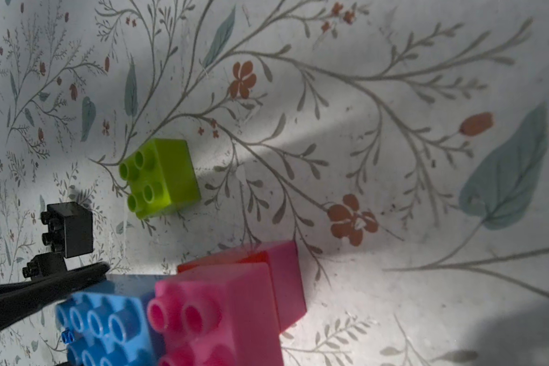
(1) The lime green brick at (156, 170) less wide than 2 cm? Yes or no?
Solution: no
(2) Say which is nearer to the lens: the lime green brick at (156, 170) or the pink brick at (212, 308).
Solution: the pink brick
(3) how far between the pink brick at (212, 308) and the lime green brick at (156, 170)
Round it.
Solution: 9 cm
